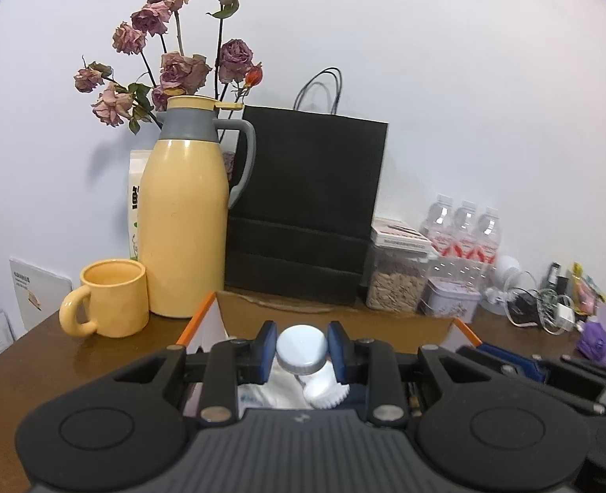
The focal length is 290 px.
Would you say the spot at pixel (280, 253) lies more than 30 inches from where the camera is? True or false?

false

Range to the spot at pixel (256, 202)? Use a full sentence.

The camera is separated from the spot at pixel (256, 202) by 20.1 inches.

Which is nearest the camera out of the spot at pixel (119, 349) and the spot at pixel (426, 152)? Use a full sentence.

Of the spot at pixel (119, 349) and the spot at pixel (426, 152), the camera is closer to the spot at pixel (119, 349).

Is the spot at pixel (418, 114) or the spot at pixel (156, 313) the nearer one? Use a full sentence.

In the depth comparison of the spot at pixel (418, 114) and the spot at pixel (156, 313), the closer one is the spot at pixel (156, 313).

